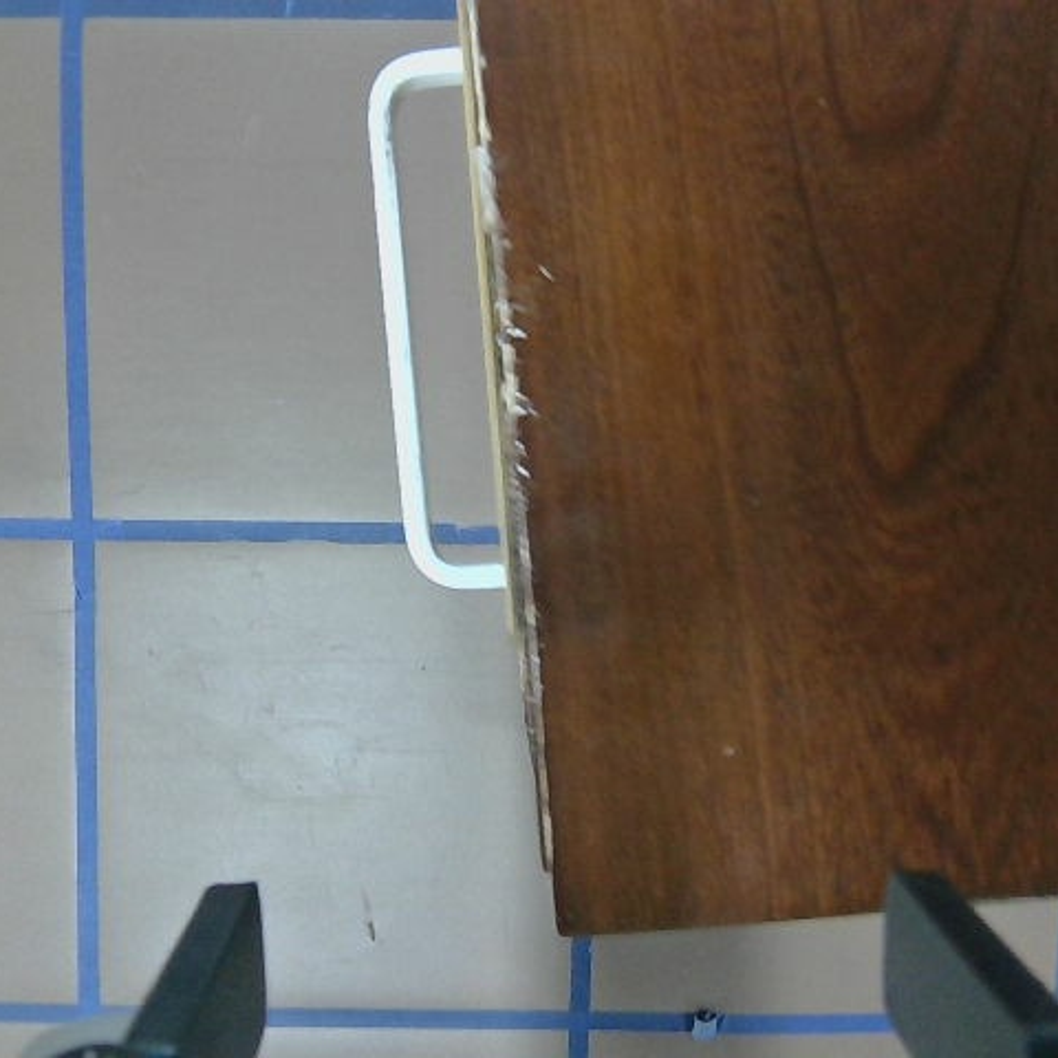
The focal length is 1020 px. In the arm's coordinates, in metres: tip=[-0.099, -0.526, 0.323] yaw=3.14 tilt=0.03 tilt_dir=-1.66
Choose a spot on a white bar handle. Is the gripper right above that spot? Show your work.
White bar handle: pixel (433, 67)
Spot straight below the gripper: (531, 712)
Gap right in the image ≈ -0.027 m
Gap up in the image ≈ 0.192 m
Image right, in the arm's axes = (cos(yaw), sin(yaw)) = (cos(3.14), sin(3.14)) = (-1.000, 0.002)
Image up, in the arm's axes = (-sin(yaw), cos(yaw)) = (-0.002, -1.000)
Move = gap right × image right + gap up × image up = -0.027 × (-1.000, 0.002) + 0.192 × (-0.002, -1.000) = (0.027, -0.192) m
Goal = tip + move = (-0.099, -0.526) + (0.027, -0.192) = (-0.072, -0.718) m
Length of the move = √(0.027² + (-0.192)²) = 0.194 m
Lined up (within 0.02 m)? 0.194 ≥ 0.02, so no
